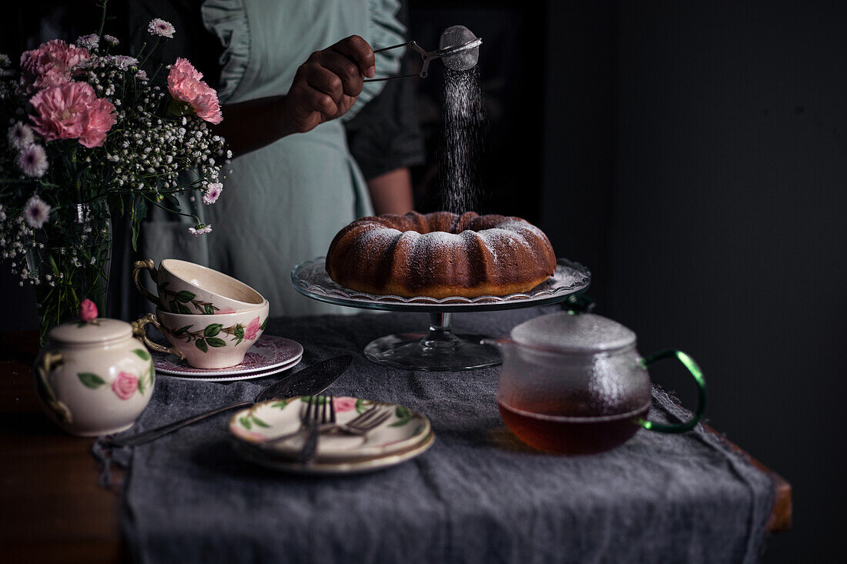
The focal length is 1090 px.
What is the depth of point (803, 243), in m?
1.528
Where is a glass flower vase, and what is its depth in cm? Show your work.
Pixel: (71, 263)
Edges: (44, 345), (93, 202)
Apparent size = √((93 - 44)² + (345 - 202)²) = 151 px
Physical size ≈ 15.1 cm
Distance from the camera = focal length · physical size / apparent size = 1090 · 15.1 / 151 = 109.0 cm
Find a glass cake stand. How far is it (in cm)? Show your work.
Pixel: (439, 312)
Edges: (296, 289), (586, 287)
Apparent size = √((586 - 296)² + (289 - 287)²) = 290 px
Physical size ≈ 31.4 cm
Distance from the camera = focal length · physical size / apparent size = 1090 · 31.4 / 290 = 118.0 cm
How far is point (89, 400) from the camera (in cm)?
91.3
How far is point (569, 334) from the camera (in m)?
0.880
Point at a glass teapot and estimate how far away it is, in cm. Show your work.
Pixel: (579, 383)
Edges: (500, 372), (704, 400)
Apparent size = √((704 - 500)² + (400 - 372)²) = 206 px
Physical size ≈ 16.7 cm
Distance from the camera = focal length · physical size / apparent size = 1090 · 16.7 / 206 = 88.4 cm
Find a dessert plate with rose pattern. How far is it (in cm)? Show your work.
Pixel: (329, 445)
Edges: (229, 431), (431, 438)
Apparent size = √((431 - 229)² + (438 - 431)²) = 202 px
Physical size ≈ 16.5 cm
Distance from the camera = focal length · physical size / apparent size = 1090 · 16.5 / 202 = 89.0 cm
